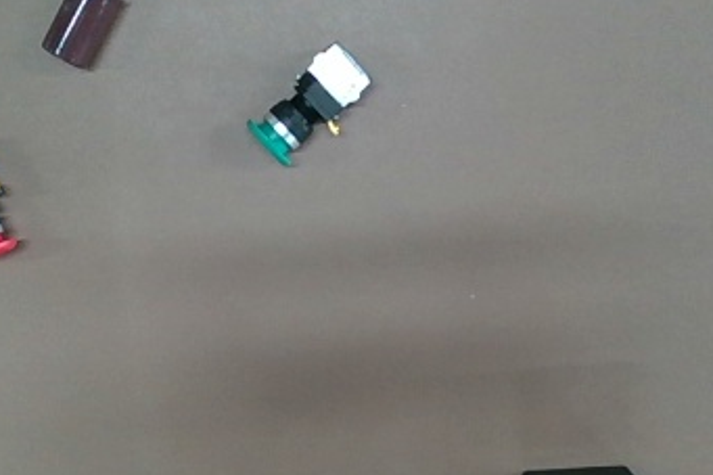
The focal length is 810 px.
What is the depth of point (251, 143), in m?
0.532
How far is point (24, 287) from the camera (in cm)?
55.3
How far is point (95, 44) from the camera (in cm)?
51.1
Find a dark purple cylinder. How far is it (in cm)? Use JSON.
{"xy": [90, 9], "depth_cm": 49.8}
